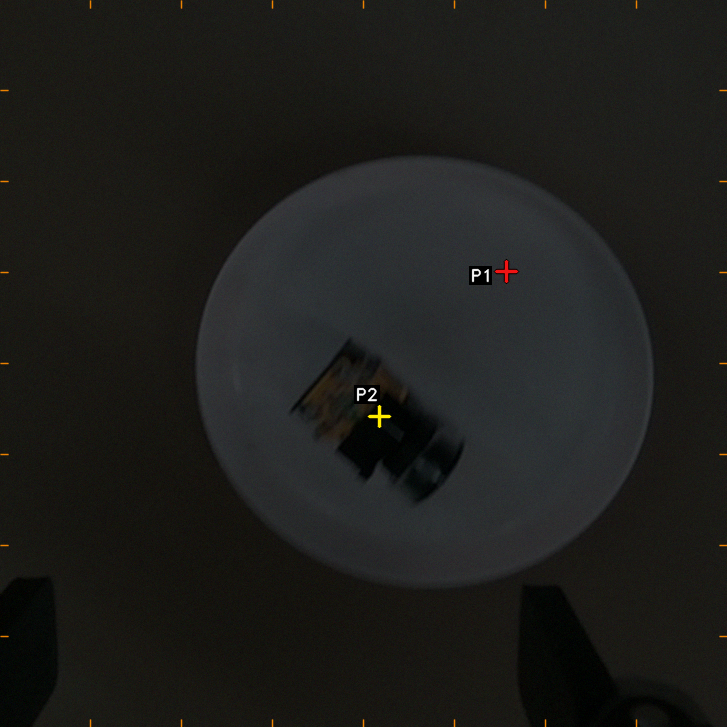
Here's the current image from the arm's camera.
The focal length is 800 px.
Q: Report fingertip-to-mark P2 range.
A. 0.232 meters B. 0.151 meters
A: B
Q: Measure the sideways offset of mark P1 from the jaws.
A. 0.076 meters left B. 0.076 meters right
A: B
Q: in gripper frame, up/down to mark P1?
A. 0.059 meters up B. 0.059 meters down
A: A
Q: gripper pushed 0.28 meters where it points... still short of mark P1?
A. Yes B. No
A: B
